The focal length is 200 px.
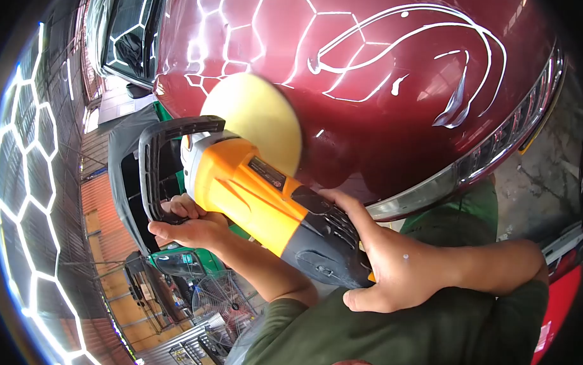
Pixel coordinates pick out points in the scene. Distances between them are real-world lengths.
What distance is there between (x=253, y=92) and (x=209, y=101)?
116mm

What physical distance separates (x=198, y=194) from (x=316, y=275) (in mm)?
161

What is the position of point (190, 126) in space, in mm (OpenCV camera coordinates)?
(-113, -62, 191)

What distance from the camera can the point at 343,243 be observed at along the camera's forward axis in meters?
0.17

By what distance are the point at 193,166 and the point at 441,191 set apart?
1.654 ft

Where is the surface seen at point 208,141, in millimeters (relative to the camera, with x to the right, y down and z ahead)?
(-96, -48, 209)

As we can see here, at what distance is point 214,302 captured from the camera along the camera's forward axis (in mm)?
2600

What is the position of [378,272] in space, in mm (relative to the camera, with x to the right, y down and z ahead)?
(83, 86, 160)

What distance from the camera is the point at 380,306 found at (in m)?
0.14

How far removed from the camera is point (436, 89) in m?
0.26

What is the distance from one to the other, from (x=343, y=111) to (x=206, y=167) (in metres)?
0.27

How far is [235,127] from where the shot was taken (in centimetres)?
31.2

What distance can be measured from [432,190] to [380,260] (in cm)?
33.9

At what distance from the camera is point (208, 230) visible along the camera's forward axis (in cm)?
27.0

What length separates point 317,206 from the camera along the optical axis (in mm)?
190

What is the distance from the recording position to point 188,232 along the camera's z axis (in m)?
0.24

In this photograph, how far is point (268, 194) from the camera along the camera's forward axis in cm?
18.9
